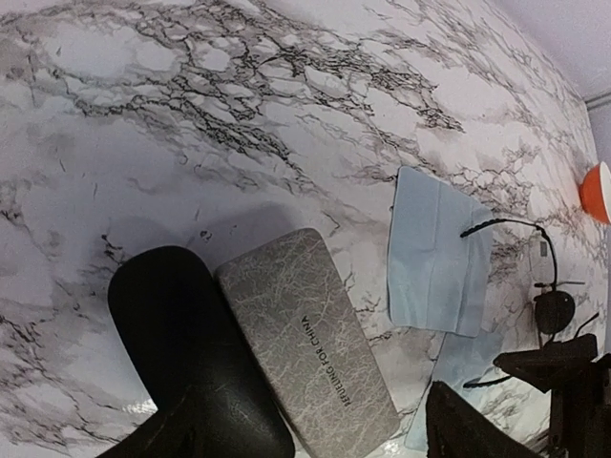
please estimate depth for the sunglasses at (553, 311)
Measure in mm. Approx. 306 mm.
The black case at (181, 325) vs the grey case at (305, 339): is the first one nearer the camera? Yes.
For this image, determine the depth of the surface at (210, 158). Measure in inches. Approx. 7.8 in.
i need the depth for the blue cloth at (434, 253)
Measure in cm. Approx. 26.6 cm.
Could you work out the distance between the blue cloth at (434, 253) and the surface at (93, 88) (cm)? Approx. 29.7 cm.
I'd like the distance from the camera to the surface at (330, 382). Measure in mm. Approx. 180 mm.
